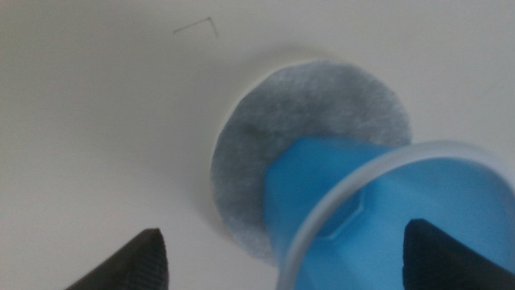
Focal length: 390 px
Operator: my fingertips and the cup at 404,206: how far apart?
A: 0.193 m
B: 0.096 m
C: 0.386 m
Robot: B: 0.096 m
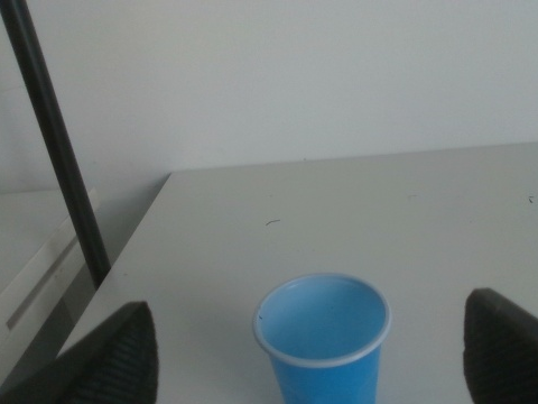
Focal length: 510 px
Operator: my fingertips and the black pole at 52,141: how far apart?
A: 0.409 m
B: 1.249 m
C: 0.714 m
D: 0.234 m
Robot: A: 0.409 m
